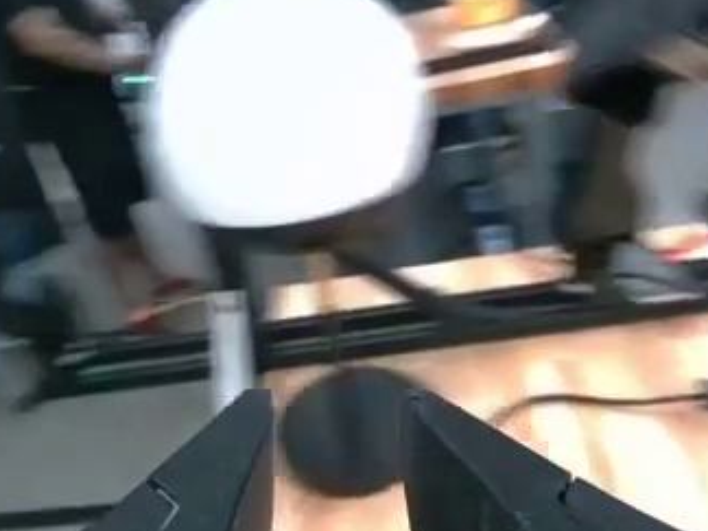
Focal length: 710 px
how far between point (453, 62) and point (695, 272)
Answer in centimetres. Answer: 110.3 cm
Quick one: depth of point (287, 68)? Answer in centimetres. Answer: 47.1 cm
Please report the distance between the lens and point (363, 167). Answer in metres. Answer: 0.478 m
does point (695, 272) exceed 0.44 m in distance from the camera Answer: Yes
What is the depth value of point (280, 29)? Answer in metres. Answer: 0.474 m
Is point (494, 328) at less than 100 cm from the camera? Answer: Yes
